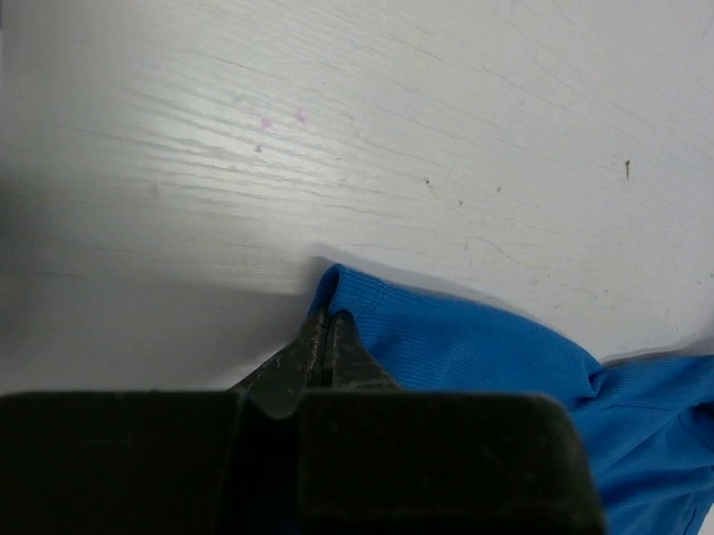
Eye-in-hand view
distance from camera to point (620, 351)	27 centimeters
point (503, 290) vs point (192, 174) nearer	point (192, 174)
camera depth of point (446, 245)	17 centimeters
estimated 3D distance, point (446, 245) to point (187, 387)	11 centimeters
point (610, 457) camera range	26 centimeters
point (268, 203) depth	13 centimeters
